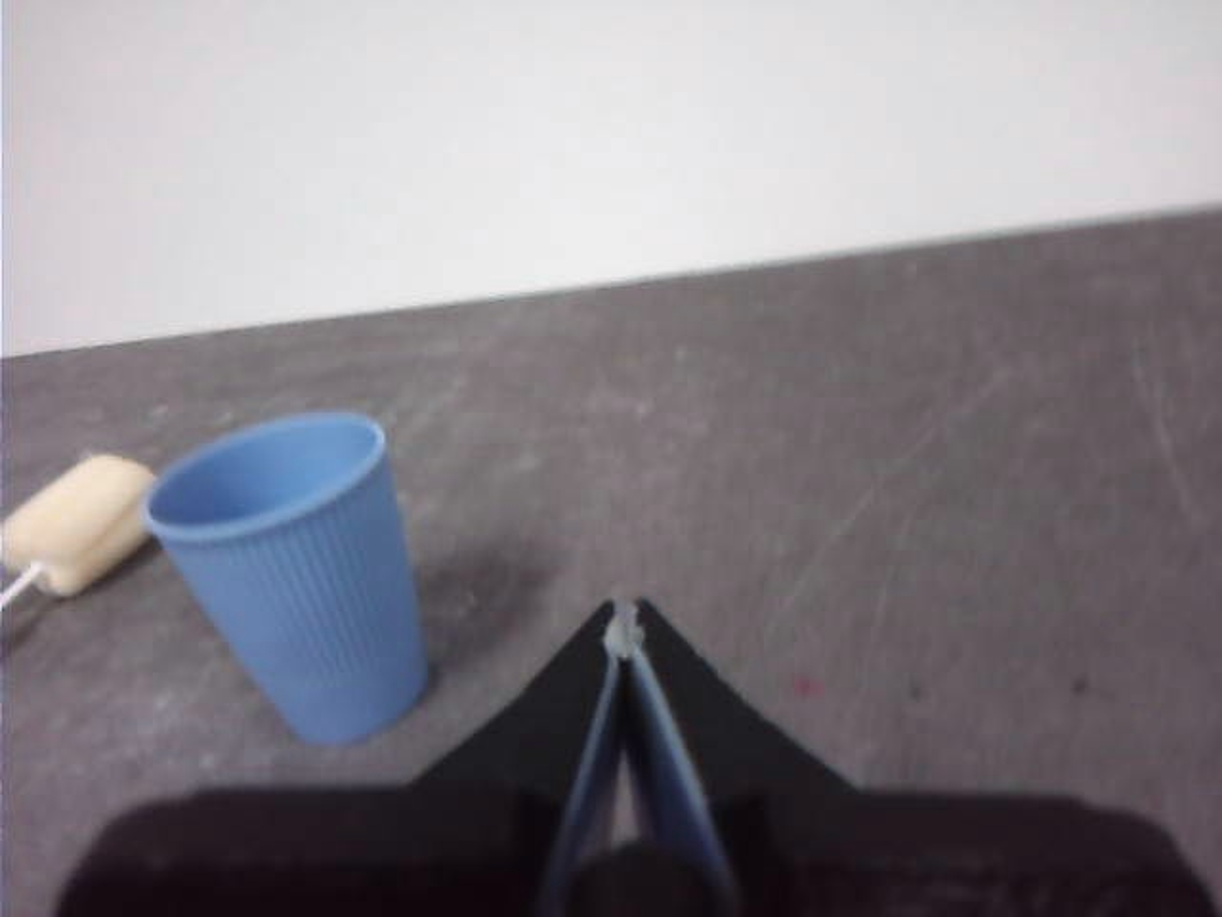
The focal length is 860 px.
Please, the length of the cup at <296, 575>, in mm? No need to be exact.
121 mm

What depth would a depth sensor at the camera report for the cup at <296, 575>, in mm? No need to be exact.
277 mm

